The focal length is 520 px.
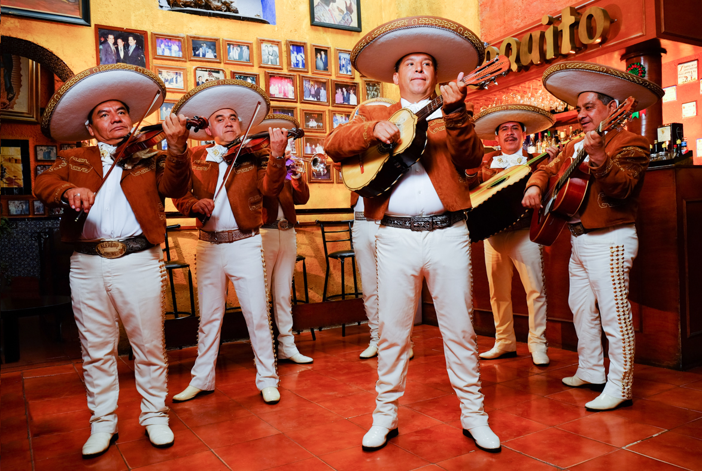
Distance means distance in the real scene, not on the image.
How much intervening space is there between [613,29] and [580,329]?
138 inches

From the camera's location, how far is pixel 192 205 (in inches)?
125

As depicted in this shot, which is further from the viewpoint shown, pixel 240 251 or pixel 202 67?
pixel 202 67

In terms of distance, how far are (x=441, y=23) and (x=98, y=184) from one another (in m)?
1.85

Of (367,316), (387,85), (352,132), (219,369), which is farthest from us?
(387,85)

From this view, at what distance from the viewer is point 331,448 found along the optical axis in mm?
2455

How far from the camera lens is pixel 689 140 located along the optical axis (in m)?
7.89

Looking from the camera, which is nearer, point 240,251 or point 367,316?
point 240,251

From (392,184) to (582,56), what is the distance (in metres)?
4.09

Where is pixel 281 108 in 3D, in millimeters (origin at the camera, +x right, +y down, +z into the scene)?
(-763, -1401, 5676)

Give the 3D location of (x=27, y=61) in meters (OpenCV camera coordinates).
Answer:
(-4.85, -2.61, 7.76)

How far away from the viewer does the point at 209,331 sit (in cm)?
330

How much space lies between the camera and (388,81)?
112 inches

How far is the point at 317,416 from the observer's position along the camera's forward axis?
9.51 ft

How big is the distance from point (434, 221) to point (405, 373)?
30.0 inches

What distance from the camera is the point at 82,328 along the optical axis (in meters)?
2.56

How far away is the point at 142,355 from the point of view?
2.63 m

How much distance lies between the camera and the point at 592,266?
292 centimetres

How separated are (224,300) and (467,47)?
2.10 meters

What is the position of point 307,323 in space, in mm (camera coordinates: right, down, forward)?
(-403, 822, 4824)

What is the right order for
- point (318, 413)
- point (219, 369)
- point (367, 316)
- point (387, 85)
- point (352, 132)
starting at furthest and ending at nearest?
point (387, 85) > point (367, 316) > point (219, 369) > point (318, 413) > point (352, 132)

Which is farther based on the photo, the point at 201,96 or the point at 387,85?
the point at 387,85

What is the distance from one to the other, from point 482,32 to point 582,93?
393 centimetres
